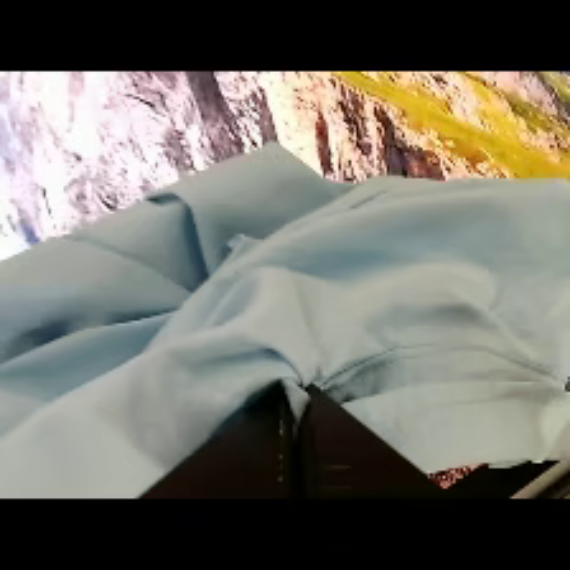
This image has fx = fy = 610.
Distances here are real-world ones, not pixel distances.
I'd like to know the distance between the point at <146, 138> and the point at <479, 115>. 26.0 centimeters
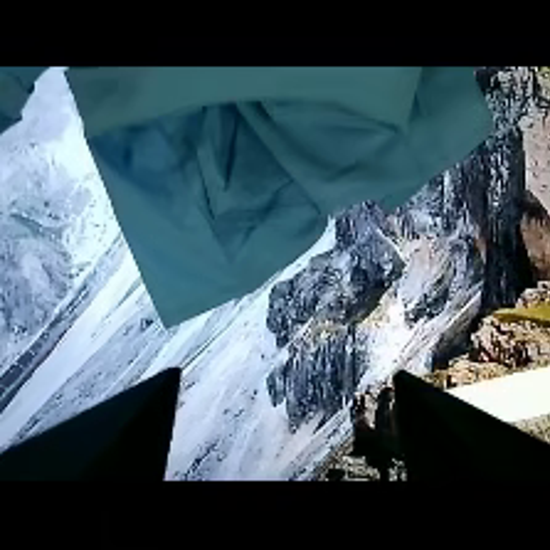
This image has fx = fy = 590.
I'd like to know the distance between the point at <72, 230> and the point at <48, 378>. 10.7 centimeters
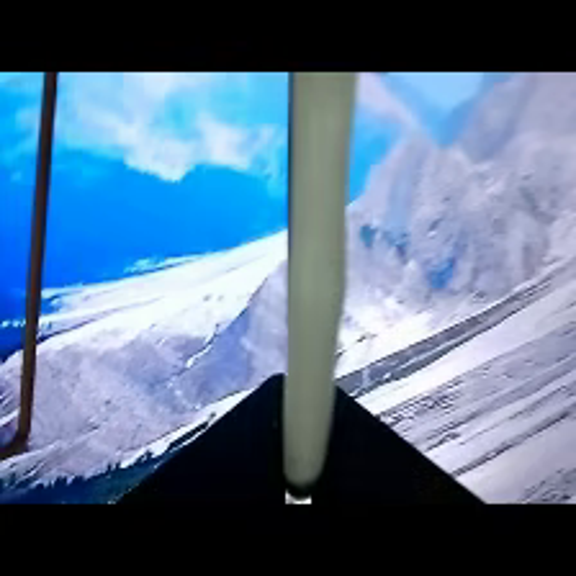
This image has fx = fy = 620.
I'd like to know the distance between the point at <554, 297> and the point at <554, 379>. 5.3 centimeters
